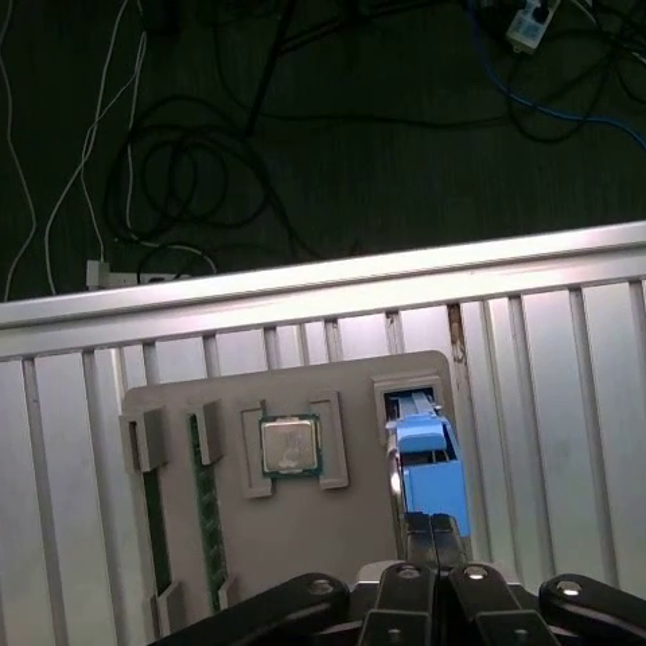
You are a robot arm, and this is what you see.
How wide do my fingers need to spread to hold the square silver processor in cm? 3.4 cm
